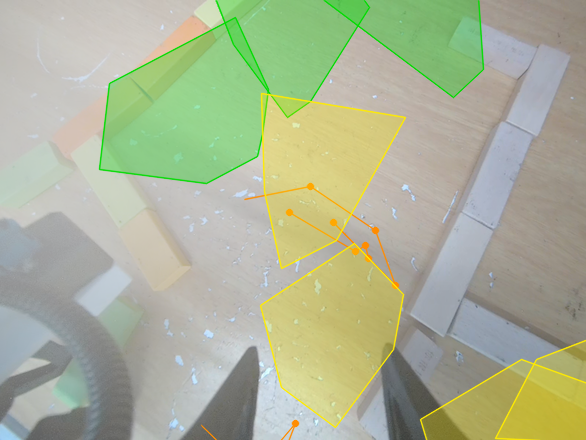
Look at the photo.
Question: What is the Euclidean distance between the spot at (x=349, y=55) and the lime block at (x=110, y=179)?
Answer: approx. 25.5 centimeters

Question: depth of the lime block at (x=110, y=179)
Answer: approx. 23.5 centimeters

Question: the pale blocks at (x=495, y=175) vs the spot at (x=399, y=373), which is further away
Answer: the pale blocks at (x=495, y=175)

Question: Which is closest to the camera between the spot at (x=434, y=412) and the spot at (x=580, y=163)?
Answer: the spot at (x=434, y=412)

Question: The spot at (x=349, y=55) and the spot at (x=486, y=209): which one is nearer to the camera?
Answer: the spot at (x=486, y=209)

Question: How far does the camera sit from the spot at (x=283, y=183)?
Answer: approx. 22.9 centimeters

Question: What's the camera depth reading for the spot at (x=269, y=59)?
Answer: approx. 26.0 centimeters

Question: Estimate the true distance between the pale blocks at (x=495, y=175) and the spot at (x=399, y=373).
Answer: approx. 19.9 centimeters

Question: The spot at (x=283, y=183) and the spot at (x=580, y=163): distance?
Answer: approx. 26.9 centimeters

